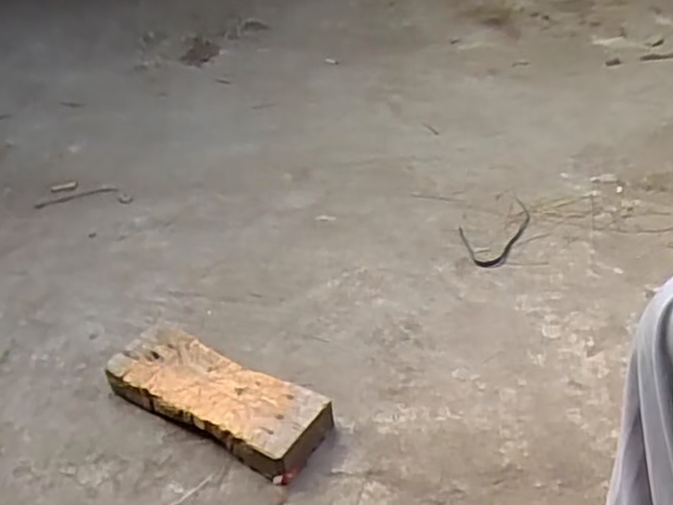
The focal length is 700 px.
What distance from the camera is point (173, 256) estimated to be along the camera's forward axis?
1152mm

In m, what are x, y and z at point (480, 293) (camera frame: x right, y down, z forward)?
(0.221, 0.063, 1.057)

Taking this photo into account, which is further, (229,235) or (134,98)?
(134,98)

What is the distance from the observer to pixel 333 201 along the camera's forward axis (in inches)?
49.70

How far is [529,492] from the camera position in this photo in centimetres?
79.2

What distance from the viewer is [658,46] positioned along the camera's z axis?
1809mm

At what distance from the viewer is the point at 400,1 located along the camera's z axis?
1978 millimetres

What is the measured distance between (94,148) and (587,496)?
1.128m

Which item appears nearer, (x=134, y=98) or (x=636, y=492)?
(x=636, y=492)

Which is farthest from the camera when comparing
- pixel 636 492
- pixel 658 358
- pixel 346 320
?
pixel 346 320

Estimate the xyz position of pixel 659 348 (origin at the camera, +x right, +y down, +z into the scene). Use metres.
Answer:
(0.189, 0.056, 0.396)

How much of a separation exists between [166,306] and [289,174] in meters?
0.388

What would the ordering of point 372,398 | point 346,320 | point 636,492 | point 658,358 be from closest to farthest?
point 658,358 → point 636,492 → point 372,398 → point 346,320

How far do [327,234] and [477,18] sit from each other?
109.4 centimetres

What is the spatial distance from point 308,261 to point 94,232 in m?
0.376

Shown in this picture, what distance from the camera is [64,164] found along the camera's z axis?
4.592ft

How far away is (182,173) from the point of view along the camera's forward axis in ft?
4.451

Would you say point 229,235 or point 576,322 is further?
point 229,235

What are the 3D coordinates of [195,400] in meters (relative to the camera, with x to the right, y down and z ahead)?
(-0.171, 0.182, 0.865)

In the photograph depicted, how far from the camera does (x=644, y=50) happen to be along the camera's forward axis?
1785 mm

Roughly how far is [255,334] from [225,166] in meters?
0.453

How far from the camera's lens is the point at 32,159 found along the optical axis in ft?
4.635

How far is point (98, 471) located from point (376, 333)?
0.401 meters
